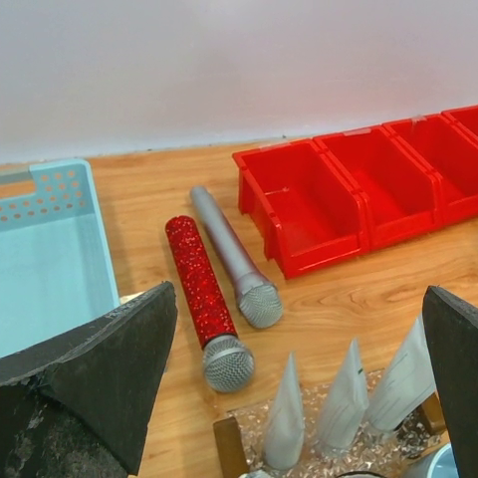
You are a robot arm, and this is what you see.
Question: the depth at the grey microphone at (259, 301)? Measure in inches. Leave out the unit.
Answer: 18.2

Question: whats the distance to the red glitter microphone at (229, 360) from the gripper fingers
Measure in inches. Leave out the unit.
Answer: 11.1

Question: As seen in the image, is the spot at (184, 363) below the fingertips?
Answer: yes

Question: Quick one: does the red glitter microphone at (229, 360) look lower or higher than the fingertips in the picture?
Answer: lower

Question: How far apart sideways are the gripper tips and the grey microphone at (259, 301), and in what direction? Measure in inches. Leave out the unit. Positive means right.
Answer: -1.8

